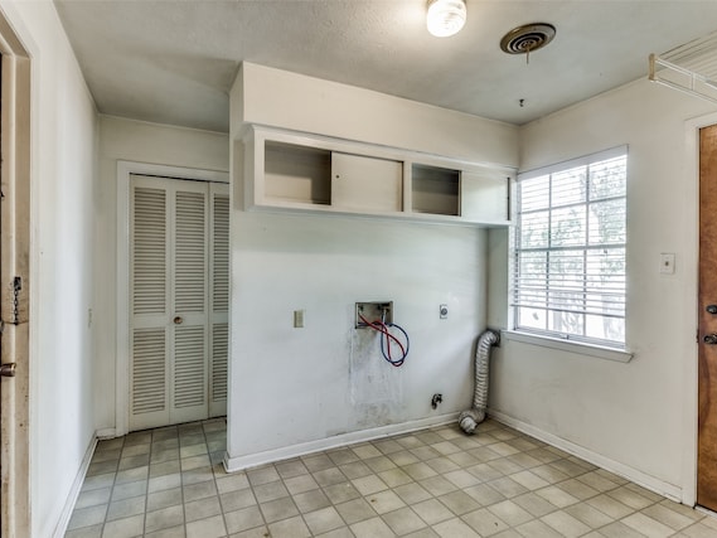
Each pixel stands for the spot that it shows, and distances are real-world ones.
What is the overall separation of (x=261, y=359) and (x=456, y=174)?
2.14 m

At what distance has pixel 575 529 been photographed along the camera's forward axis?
2.04m

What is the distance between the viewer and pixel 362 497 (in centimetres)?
228

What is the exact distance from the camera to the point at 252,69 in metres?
2.33

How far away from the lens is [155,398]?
3.23 metres

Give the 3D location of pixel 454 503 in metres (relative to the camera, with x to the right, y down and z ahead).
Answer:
(0.55, 1.35, 2.24)

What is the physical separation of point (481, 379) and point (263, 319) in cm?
200

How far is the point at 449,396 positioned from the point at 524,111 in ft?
7.93

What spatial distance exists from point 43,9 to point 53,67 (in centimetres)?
24

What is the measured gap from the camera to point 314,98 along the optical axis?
252cm

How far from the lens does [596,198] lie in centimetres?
280

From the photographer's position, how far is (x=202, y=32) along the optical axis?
200 cm

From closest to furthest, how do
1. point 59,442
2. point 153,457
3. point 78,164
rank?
1. point 59,442
2. point 78,164
3. point 153,457

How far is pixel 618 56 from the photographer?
7.36ft

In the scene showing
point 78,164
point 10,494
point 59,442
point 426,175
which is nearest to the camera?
point 10,494

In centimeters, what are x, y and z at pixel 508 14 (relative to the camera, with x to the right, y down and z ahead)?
(71, -121, 186)

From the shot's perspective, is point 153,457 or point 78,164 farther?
point 153,457

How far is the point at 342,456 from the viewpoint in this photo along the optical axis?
2.76m

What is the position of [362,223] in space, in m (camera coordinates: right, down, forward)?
(0.03, -0.35, 3.02)

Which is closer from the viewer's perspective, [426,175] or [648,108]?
[648,108]

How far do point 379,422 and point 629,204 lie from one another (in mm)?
2348

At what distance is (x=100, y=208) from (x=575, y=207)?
12.0ft

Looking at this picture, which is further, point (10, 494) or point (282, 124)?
point (282, 124)
